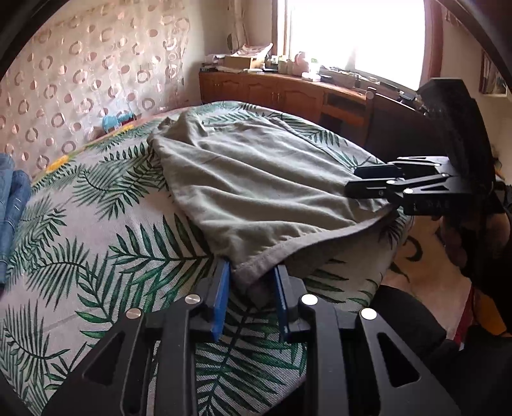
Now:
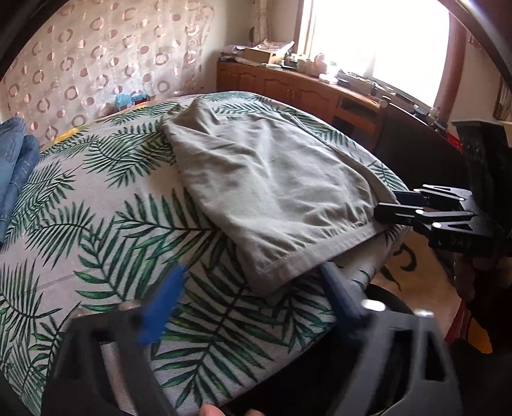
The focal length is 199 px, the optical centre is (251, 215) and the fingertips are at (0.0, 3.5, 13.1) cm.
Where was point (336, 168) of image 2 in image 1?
[330, 171]
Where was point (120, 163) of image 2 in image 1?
[108, 193]
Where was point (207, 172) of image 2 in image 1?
[196, 186]
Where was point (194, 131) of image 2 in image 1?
[182, 143]
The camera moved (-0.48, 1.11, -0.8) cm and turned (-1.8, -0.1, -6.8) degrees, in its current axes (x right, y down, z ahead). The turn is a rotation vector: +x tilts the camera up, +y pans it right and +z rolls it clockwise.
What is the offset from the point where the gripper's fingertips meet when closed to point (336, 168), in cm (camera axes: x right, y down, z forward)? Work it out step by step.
Same point in image 1: (330, 171)
Lens distortion: small
Without the rotation = (330, 171) rotated by (1.8, 0.1, 6.8) degrees = (336, 174)
Shift in y = 174 − 168 = 6 px, too small to triangulate
Estimated depth ≈ 21.0 cm
Right of the camera ≈ 9.9 cm
Down from the camera ≈ -5.4 cm
From the fingertips = (right, down, depth) − fingertips = (9.9, -5.4, 21.0) − (0.0, 3.5, 13.1) = (9.9, -8.9, 7.9) cm
If I closed now, would that point be between the fingertips? no
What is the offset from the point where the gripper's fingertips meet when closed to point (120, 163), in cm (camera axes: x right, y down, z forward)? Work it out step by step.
Same point in image 1: (108, 193)
Lens distortion: too large to triangulate
Estimated depth ≈ 19.6 cm
Right of the camera ≈ -15.8 cm
Down from the camera ≈ -6.2 cm
From the fingertips = (right, down, depth) − fingertips = (-15.8, -6.2, 19.6) − (0.0, 3.5, 13.1) = (-15.8, -9.7, 6.5) cm
If I closed now, would that point be between the fingertips? no
